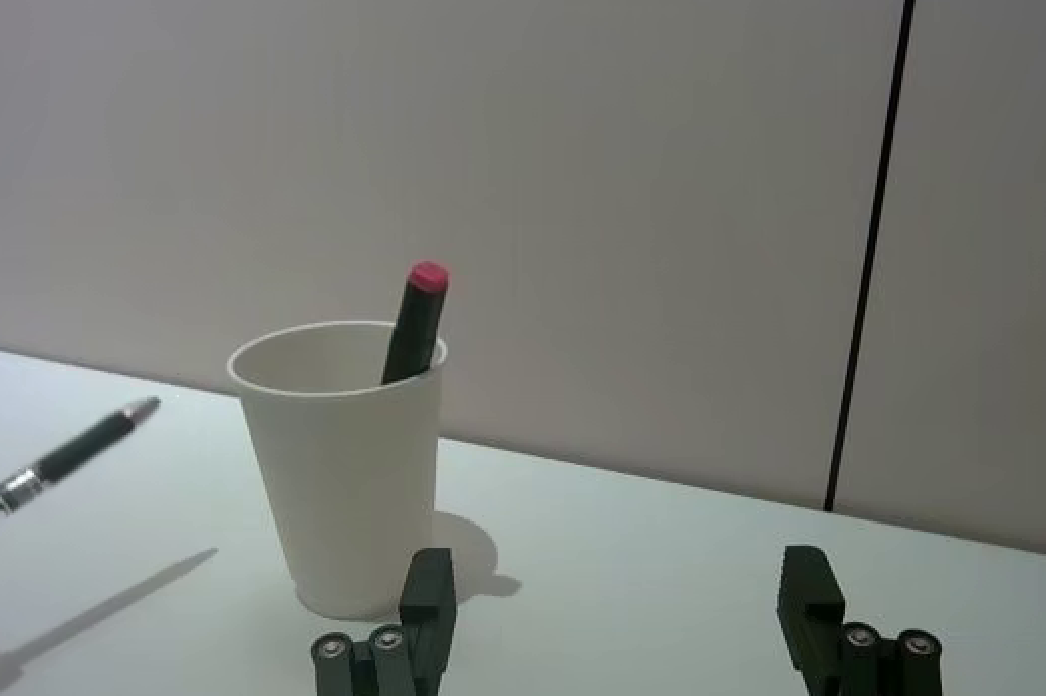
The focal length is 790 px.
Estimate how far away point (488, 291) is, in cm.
46.3
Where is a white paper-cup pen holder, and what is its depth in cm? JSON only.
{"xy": [348, 458], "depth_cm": 29.8}
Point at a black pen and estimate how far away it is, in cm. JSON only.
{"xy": [47, 466], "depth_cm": 31.0}
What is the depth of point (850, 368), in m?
0.404
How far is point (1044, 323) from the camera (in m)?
0.362
